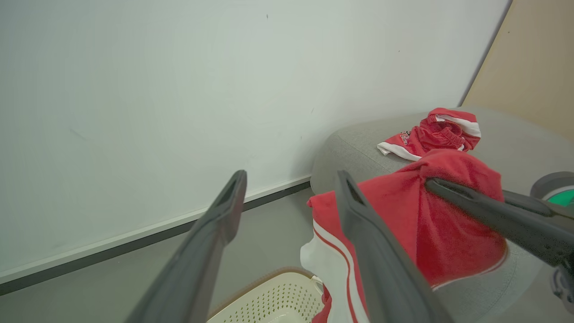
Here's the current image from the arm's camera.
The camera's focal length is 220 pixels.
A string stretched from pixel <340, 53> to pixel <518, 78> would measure 1.070 meters.
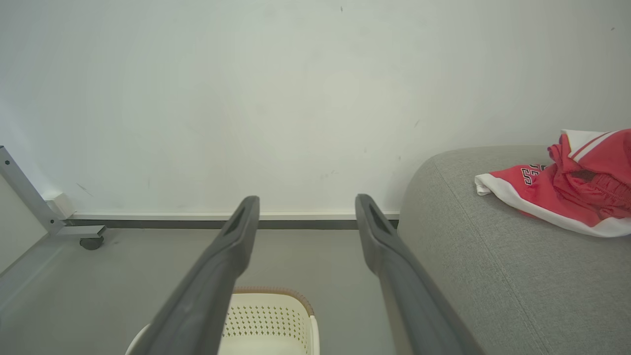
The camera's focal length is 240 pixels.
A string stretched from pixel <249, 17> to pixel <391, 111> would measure 0.383 meters.
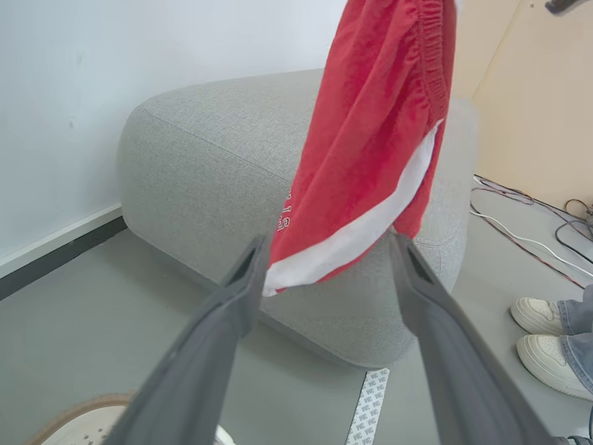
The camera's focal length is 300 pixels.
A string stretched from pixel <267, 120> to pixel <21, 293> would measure 0.523 meters.
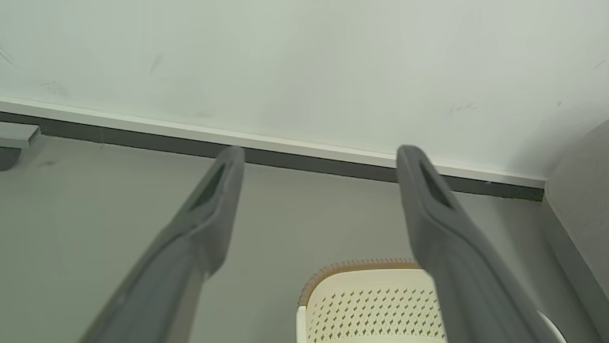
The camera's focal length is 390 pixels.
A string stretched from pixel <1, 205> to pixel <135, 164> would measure 0.214 meters.
